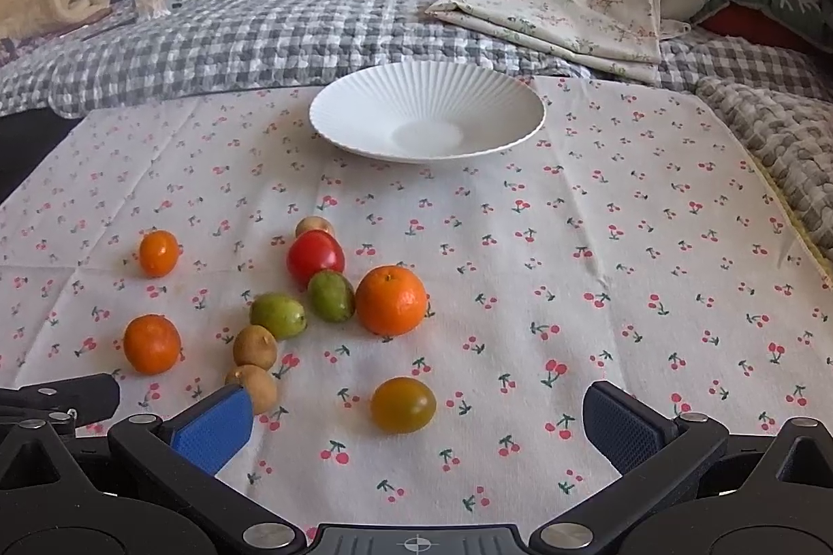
> Benchmarked against the small orange fruit at (389, 299), is the white ribbed bowl at (401, 112) farther or closer from the viewer's standpoint?
farther
> The white ribbed bowl at (401, 112) is where the red tomato at (314, 250) needs to go. Does it have to move closer to the camera or farther from the camera?
farther
> Check this for me: is the small orange fruit at (389, 299) wider than 6.8 cm?
no
> If the robot picked up the red tomato at (314, 250) and carried it over to the white ribbed bowl at (401, 112), would it move up or down in the image?
up
> To put the white ribbed bowl at (401, 112) at the small orange fruit at (389, 299), which way in the frame must it move? Answer with up or down.
down
